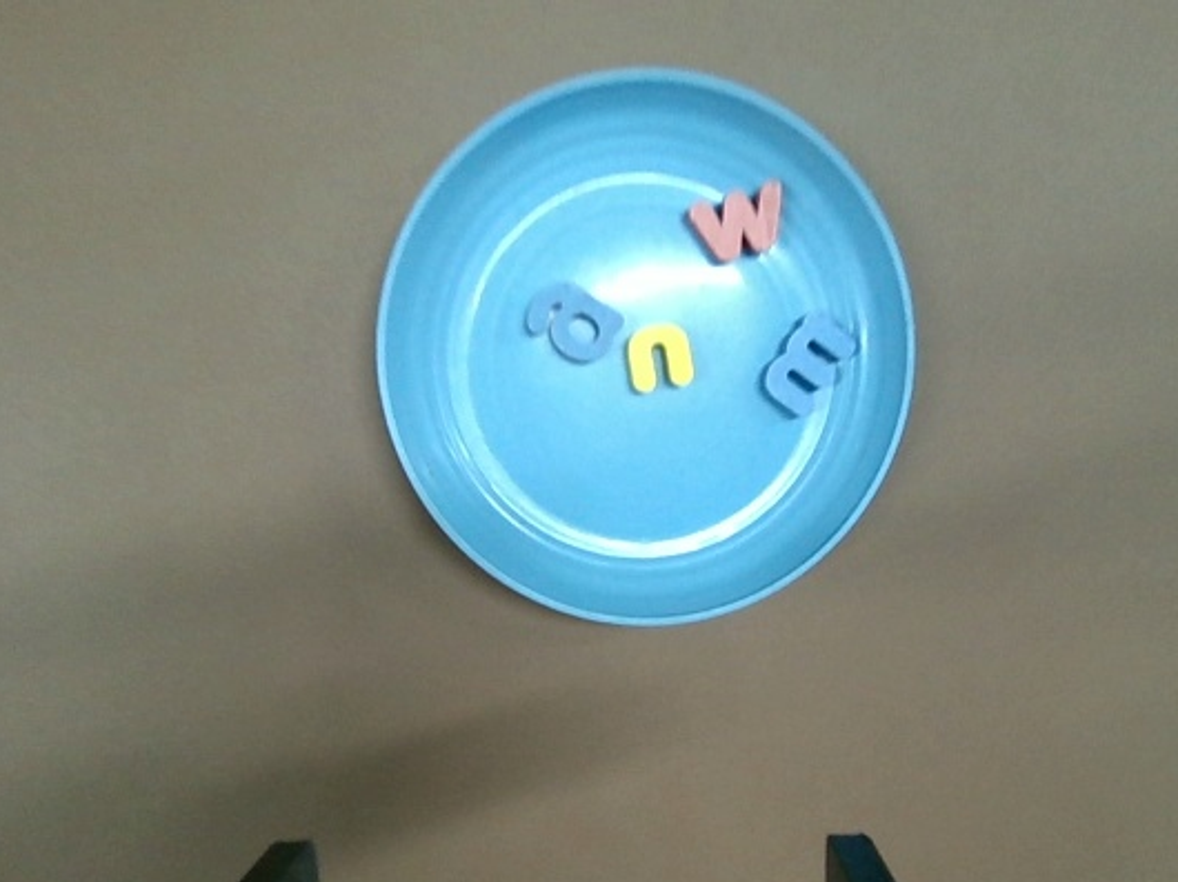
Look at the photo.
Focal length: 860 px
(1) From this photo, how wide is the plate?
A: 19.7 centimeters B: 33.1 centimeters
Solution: A
